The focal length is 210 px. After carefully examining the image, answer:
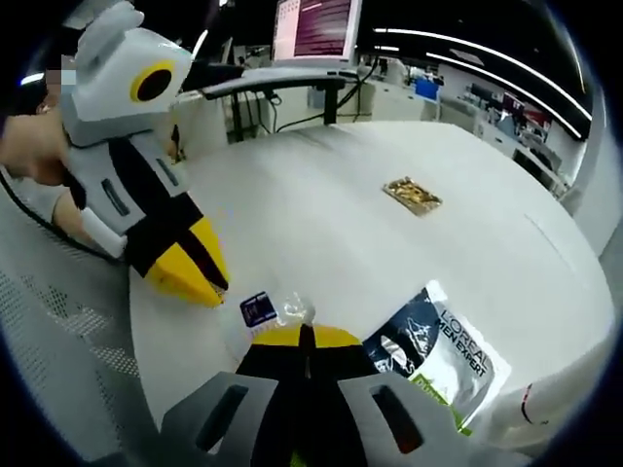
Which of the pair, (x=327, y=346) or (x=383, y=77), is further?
(x=383, y=77)

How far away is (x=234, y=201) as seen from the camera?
21.9 cm

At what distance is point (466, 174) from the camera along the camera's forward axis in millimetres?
306

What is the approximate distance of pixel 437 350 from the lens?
105 millimetres

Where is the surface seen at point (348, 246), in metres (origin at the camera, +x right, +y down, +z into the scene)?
(0.035, 0.010, 0.176)

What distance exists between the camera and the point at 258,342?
0.085 meters

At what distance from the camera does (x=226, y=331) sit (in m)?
0.121

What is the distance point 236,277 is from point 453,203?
277 millimetres

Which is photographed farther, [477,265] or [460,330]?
[477,265]

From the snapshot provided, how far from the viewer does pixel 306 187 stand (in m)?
0.240

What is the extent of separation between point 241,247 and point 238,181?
11.5cm

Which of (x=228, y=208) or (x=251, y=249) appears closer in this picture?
(x=251, y=249)

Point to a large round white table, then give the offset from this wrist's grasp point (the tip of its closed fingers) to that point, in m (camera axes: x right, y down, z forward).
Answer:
(321,233), offset (0.001, -0.056, 0.058)

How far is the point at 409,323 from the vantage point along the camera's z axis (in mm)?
122

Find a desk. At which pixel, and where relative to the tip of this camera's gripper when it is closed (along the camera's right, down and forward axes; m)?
(282, 80), offset (-0.048, -0.284, 0.114)

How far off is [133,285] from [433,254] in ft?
0.931

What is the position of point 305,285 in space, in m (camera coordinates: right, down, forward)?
(-0.002, 0.037, 0.149)

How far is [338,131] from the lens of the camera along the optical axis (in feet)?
1.302

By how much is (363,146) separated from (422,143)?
18.8 cm

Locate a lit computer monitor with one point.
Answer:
(316, 29)
